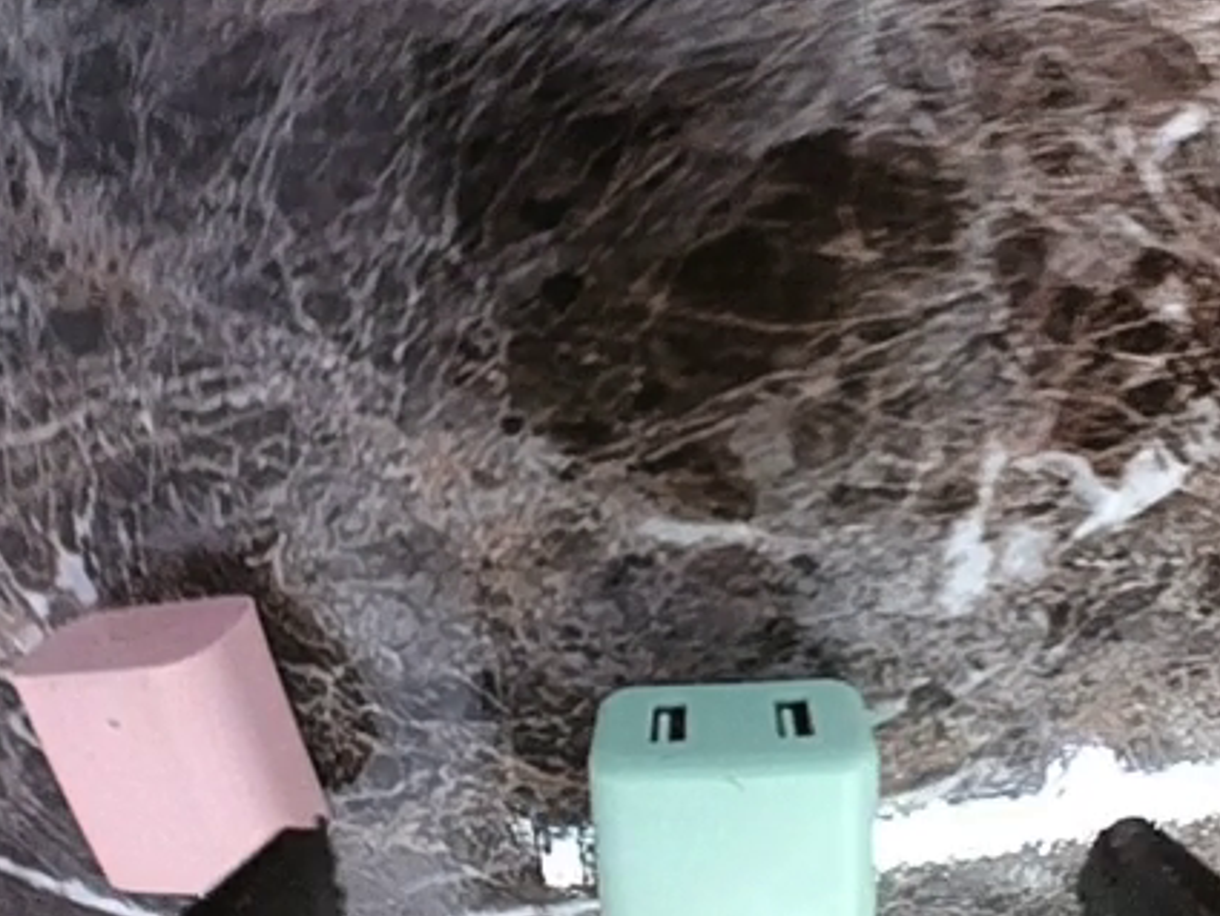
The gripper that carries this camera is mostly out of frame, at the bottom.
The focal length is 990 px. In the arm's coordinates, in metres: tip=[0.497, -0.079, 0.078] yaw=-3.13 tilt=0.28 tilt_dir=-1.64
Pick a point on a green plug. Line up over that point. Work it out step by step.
Green plug: at (736, 793)
Going straight down, the gripper lands at: (717, 722)
Error right in the image ≈ 0.002 m
Error up in the image ≈ -0.007 m
Image right, in the arm's axes = (cos(yaw), sin(yaw)) = (cos(-3.13), sin(-3.13)) = (-1.000, -0.012)
Image up, in the arm's axes = (-sin(yaw), cos(yaw)) = (0.012, -1.000)
Move = error right · image right + error up · image up = 0.002 · (-1.000, -0.012) + (-0.007) · (0.012, -1.000) = (-0.002, 0.007) m
Target = tip + move = (0.497, -0.079) + (-0.002, 0.007) = (0.495, -0.072) m
Length of the move = √((-0.002)² + 0.007²) = 0.007 m
Already lined up (within 0.02 m)? 0.007 < 0.02, so yes
